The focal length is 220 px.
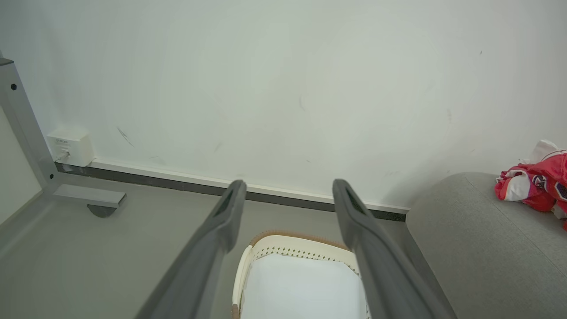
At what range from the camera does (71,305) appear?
1.349ft

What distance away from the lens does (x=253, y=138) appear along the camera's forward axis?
63.4 cm

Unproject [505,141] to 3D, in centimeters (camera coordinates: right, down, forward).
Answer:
(70.6, -8.8, 66.5)

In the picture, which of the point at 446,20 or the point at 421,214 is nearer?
the point at 446,20

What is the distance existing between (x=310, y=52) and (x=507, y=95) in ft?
1.875

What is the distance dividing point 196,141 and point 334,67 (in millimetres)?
430

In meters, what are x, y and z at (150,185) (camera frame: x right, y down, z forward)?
(-0.440, 0.056, 0.708)

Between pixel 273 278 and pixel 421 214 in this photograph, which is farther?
pixel 421 214

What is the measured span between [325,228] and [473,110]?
56.4 centimetres

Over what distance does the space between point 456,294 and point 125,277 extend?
0.762 meters

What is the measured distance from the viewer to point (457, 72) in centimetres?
54.3

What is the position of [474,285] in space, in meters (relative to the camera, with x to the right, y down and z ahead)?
(0.409, 0.251, 0.448)

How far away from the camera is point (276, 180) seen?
726mm

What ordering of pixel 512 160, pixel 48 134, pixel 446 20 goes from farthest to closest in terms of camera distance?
pixel 512 160, pixel 48 134, pixel 446 20

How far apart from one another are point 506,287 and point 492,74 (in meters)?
0.515

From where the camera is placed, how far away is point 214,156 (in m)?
0.665

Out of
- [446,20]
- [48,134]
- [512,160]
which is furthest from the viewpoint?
[512,160]

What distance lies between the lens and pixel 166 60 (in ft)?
1.665

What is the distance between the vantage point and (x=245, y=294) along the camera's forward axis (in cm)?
42.1

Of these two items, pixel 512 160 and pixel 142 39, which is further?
pixel 512 160

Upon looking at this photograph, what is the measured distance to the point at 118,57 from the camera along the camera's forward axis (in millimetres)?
498

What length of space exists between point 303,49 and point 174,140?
434 mm

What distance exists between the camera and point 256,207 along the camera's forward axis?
0.747 metres
